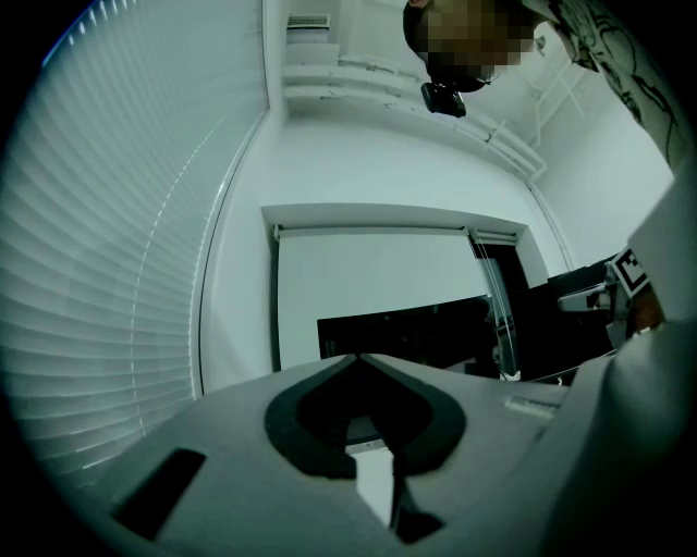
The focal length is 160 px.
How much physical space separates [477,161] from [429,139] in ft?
2.00

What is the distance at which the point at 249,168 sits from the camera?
0.53 m

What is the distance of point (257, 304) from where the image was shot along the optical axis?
0.62 metres

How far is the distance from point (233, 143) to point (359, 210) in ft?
2.07

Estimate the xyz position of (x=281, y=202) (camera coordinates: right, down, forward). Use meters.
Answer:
(-0.329, -0.347, 0.708)

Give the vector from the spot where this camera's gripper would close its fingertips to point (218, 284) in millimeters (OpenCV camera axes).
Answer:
(-359, -31, 257)

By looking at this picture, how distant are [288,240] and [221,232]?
0.43 metres

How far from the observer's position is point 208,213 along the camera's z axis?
1.160 feet

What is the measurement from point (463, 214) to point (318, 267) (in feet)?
3.17

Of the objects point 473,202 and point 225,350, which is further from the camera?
point 473,202

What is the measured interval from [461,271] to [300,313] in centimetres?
96.0

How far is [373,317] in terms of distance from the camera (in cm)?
42.3

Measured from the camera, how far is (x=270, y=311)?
2.515ft

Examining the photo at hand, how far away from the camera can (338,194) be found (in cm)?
77.3

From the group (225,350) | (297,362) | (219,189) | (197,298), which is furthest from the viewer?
(297,362)

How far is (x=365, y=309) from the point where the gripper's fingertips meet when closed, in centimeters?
66.0

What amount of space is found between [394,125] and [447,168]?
70.6 cm

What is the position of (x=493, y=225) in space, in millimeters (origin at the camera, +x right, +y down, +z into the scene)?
(1145, -405, 1049)

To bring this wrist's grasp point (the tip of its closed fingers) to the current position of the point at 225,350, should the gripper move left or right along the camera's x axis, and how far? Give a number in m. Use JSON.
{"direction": "left", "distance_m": 0.346}

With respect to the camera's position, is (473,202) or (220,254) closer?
(220,254)

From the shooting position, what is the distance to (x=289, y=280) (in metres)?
0.75

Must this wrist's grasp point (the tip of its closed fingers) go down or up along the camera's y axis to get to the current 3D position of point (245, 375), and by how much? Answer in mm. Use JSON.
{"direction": "down", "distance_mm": 271}

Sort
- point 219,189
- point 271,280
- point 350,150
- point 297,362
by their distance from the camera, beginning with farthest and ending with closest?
point 350,150, point 271,280, point 297,362, point 219,189

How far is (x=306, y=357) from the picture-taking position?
65.4 centimetres

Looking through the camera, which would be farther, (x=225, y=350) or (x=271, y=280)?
(x=271, y=280)

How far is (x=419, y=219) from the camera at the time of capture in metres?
0.93

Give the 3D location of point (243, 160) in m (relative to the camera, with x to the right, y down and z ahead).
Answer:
(-0.402, -0.433, 0.475)
